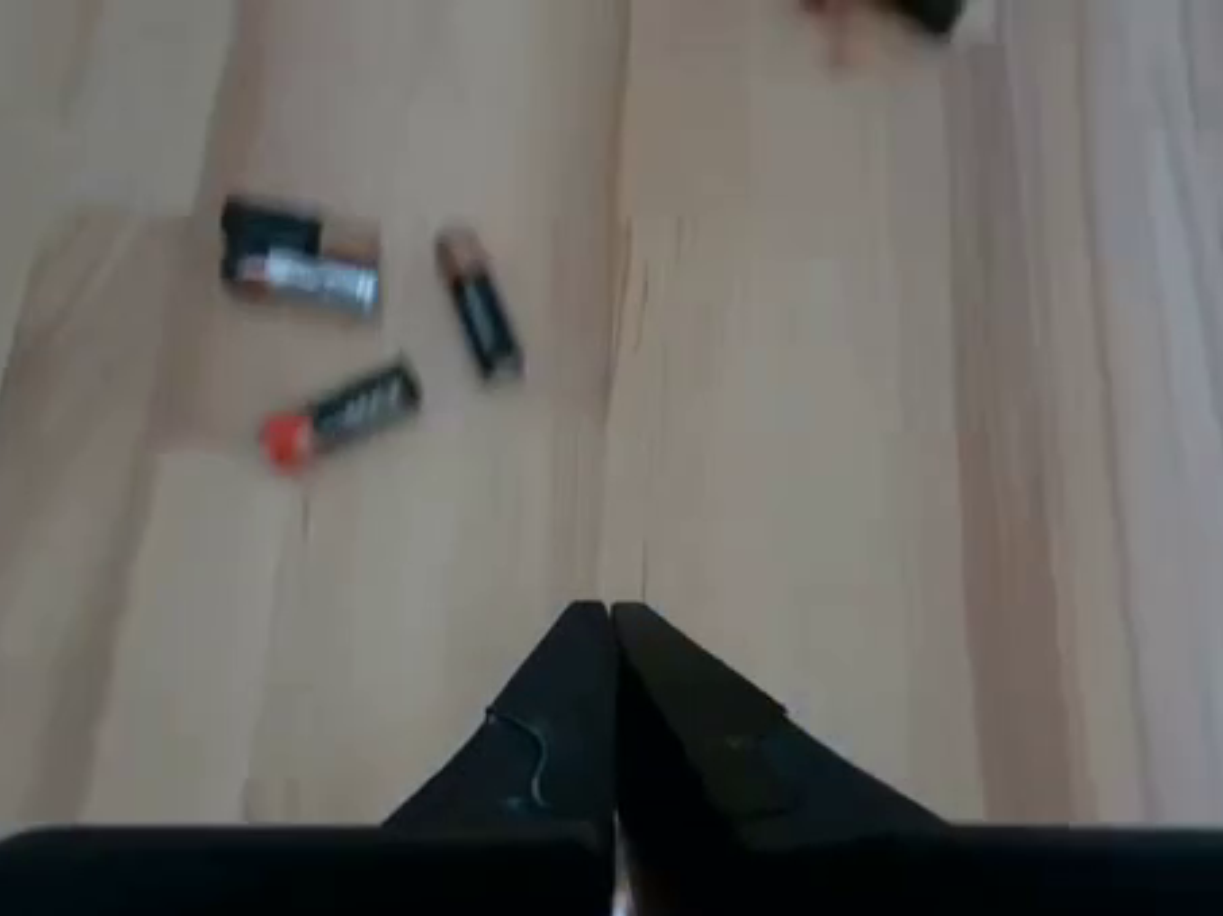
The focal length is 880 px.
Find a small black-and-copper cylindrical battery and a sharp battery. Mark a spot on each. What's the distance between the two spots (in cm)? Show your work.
Small black-and-copper cylindrical battery: at (463, 258), depth ≈ 26.9 cm
Sharp battery: at (301, 258), depth ≈ 26.8 cm
Difference in the image plane ≈ 4.9 cm
Depth difference = 26.9 − 26.8 = 0.1 cm
Distance = √(difference in the image plane² + depth difference²) = √(4.9² + 0.1²) = 4.9 cm
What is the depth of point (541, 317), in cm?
27.8
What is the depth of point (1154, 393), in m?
0.281
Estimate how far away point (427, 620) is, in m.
0.250
